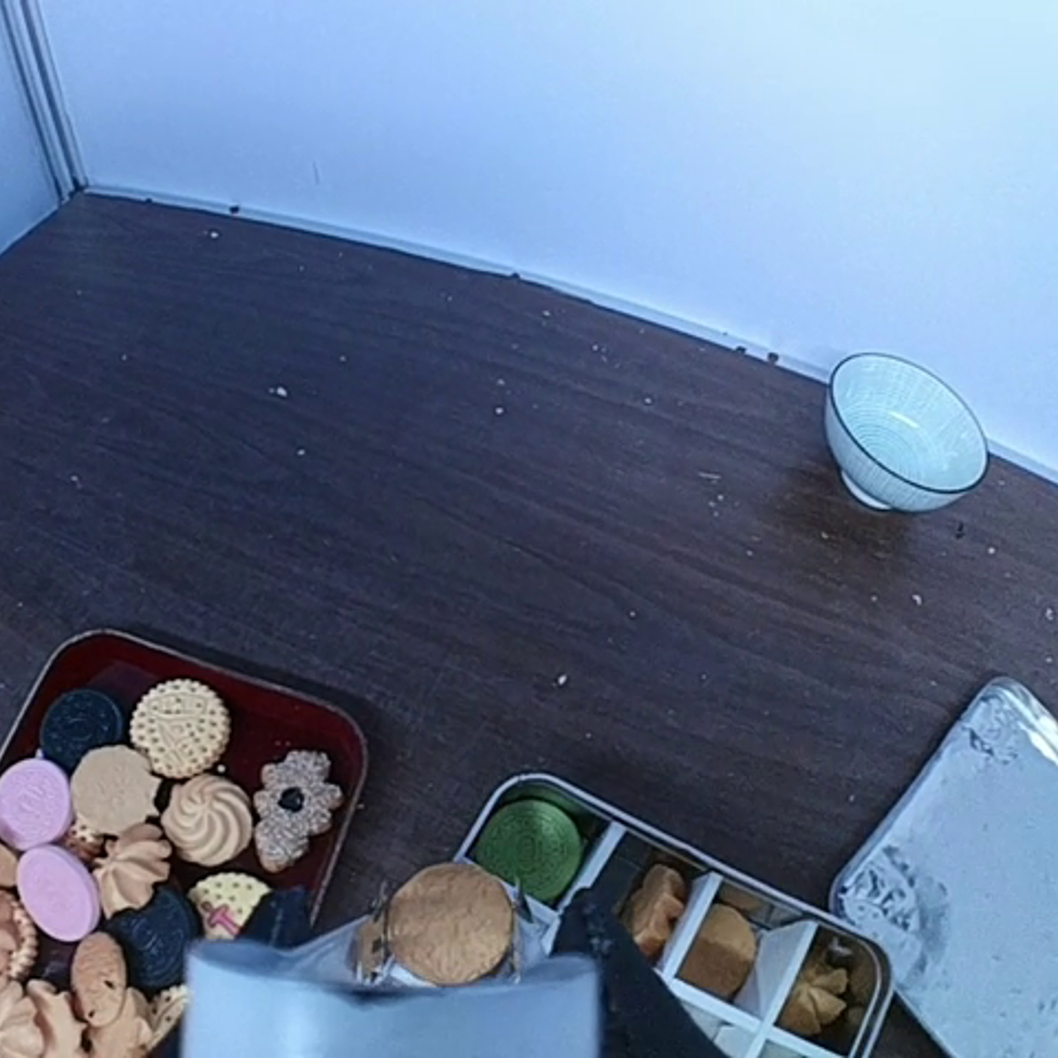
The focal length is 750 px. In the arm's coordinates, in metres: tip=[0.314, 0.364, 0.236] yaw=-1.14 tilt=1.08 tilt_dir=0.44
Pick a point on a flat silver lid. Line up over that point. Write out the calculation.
Flat silver lid: pixel (986, 849)
Where the gripper would land: (441, 988)
Error right in the image ≈ 0.281 m
Error up in the image ≈ 0.026 m
Image right, in the arm's axes = (cos(yaw), sin(yaw)) = (cos(-1.14), sin(-1.14)) = (0.418, -0.909)
Image up, in the arm's axes = (-sin(yaw), cos(yaw)) = (0.909, 0.418)
Move = error right × image right + error up × image up = 0.281 × (0.418, -0.909) + 0.026 × (0.909, 0.418) = (0.141, -0.245) m
Target = tip + move = (0.314, 0.364) + (0.141, -0.245) = (0.455, 0.119) m
Length of the move = √(0.141² + (-0.245)²) = 0.283 m
Lined up already (within 0.02 m)? 0.283 ≥ 0.02, so no
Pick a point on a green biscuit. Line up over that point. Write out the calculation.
Green biscuit: pixel (530, 847)
Where the gripper would land: (441, 988)
Error right in the image ≈ 0.035 m
Error up in the image ≈ 0.053 m
Image right, in the arm's axes = (cos(yaw), sin(yaw)) = (cos(-1.14), sin(-1.14)) = (0.418, -0.909)
Image up, in the arm's axes = (-sin(yaw), cos(yaw)) = (0.909, 0.418)
Move = error right × image right + error up × image up = 0.035 × (0.418, -0.909) + 0.053 × (0.909, 0.418) = (0.063, -0.010) m
Target = tip + move = (0.314, 0.364) + (0.063, -0.010) = (0.377, 0.354) m
Length of the move = √(0.063² + (-0.010)²) = 0.064 m
Lined up already (within 0.02 m)? 0.064 ≥ 0.02, so no
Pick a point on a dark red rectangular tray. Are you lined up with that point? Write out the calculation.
Dark red rectangular tray: pixel (331, 743)
Where the gripper would land: (441, 988)
Error right in the image ≈ -0.047 m
Error up in the image ≈ 0.108 m
Image right, in the arm's axes = (cos(yaw), sin(yaw)) = (cos(-1.14), sin(-1.14)) = (0.418, -0.909)
Image up, in the arm's axes = (-sin(yaw), cos(yaw)) = (0.909, 0.418)
Move = error right × image right + error up × image up = -0.047 × (0.418, -0.909) + 0.108 × (0.909, 0.418) = (0.079, 0.088) m
Target = tip + move = (0.314, 0.364) + (0.079, 0.088) = (0.393, 0.452) m
Length of the move = √(0.079² + 0.088²) = 0.118 m
Lined up (within 0.02 m)? 0.118 ≥ 0.02, so no
